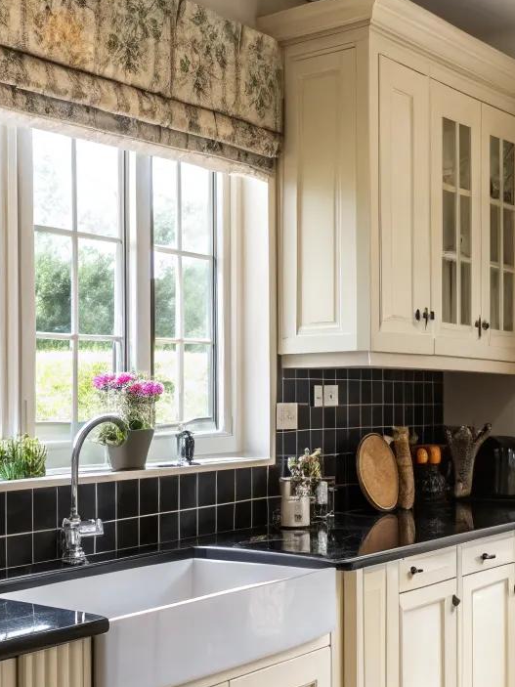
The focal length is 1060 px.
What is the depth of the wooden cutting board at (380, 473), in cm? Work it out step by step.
Opposite edges: (369, 433), (385, 513)
Physical size ≈ 29.4 cm
Size in pixels = sqrt((385 - 369)^2 + (513 - 433)^2) = 82 px
Distance from the camera = focal length * physical size / size in pixels = 1060 * 29.4 / 82 = 380.0 cm
